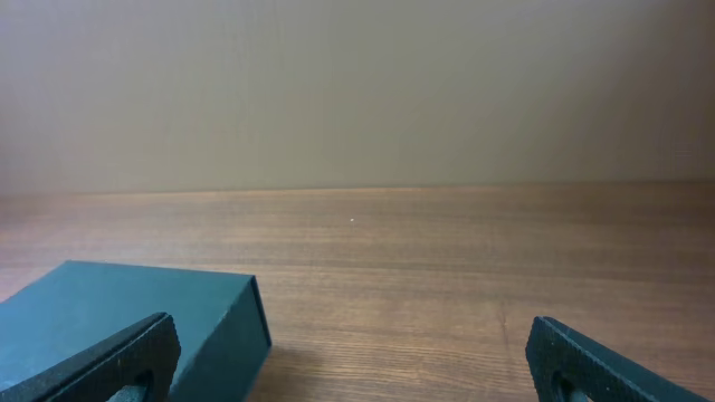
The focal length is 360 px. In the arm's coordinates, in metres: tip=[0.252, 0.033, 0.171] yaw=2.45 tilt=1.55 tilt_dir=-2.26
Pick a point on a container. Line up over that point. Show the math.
Container: pixel (123, 307)
Spot straight below the gripper: below the image
Error right in the image ~ -0.185 m
Error up in the image ~ 0.137 m
Image right, in the arm's axes = (cos(yaw), sin(yaw)) = (cos(2.45), sin(2.45)) = (-0.770, 0.638)
Image up, in the arm's axes = (-sin(yaw), cos(yaw)) = (-0.638, -0.770)
Move = error right * image right + error up * image up = -0.185 * (-0.770, 0.638) + 0.137 * (-0.638, -0.770) = (0.055, -0.224) m
Goal = tip + move = (0.252, 0.033) + (0.055, -0.224) = (0.307, -0.191) m
Distance to move = sqrt(0.055**2 + (-0.224)**2) = 0.231 m
Lined up to begin with (within 0.02 m)? 0.231 >= 0.02, so no
